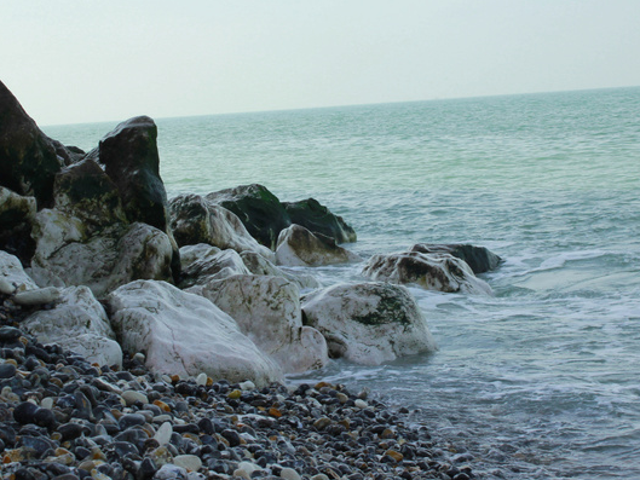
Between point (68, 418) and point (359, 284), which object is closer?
point (68, 418)

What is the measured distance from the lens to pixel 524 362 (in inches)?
298

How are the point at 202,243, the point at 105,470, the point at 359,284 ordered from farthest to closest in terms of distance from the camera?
the point at 202,243, the point at 359,284, the point at 105,470

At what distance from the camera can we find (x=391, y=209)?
64.2 feet

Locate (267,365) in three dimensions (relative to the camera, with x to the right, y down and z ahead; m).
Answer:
(-0.42, 1.02, 6.54)

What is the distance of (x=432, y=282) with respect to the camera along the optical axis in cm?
1083

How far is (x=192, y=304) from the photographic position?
707 cm

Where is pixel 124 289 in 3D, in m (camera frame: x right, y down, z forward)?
(-1.72, 0.44, 7.05)

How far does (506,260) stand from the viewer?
13.1m

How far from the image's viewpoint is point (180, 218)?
36.5 feet

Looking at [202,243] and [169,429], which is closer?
[169,429]

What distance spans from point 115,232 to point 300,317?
2648mm

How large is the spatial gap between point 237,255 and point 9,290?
3.51 metres

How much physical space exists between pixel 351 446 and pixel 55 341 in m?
2.24

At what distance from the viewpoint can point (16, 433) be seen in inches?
139

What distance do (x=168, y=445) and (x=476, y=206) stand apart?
52.5ft

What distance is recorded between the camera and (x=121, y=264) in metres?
8.67

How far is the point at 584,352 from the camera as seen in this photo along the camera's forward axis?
7858mm

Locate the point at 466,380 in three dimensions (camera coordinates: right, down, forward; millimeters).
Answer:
(1271, 1219, 7063)

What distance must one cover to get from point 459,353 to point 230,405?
311cm

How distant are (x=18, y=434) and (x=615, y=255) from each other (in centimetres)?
1096

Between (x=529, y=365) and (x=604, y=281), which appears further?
(x=604, y=281)

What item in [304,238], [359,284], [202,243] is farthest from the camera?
[304,238]
